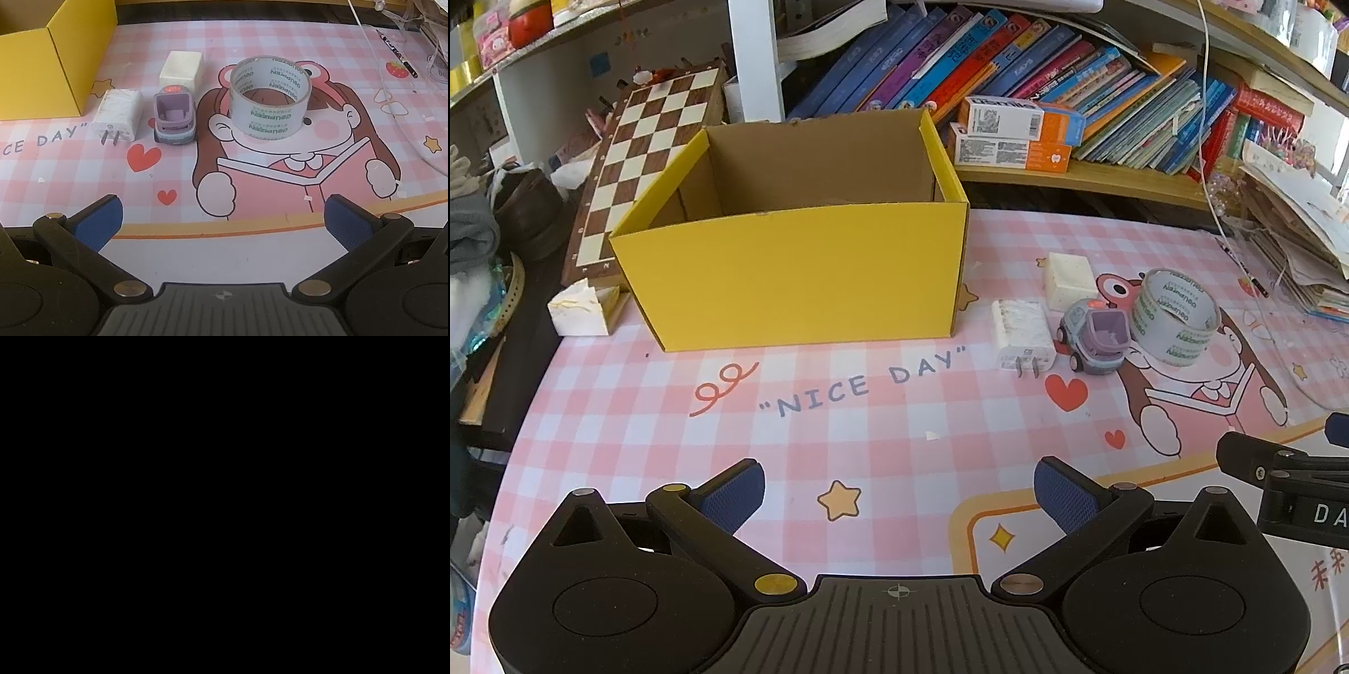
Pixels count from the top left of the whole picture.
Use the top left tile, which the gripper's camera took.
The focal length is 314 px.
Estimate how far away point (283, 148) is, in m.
0.301
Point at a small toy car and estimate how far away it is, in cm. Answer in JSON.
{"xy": [174, 122], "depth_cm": 28.0}
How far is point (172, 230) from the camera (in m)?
0.242
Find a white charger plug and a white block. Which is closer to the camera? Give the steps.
White charger plug: at (117, 115), depth ≈ 29.4 cm
White block: at (183, 70), depth ≈ 33.9 cm
Compare the depths: 29.4 < 33.9
Closer: white charger plug
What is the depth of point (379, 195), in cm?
26.2
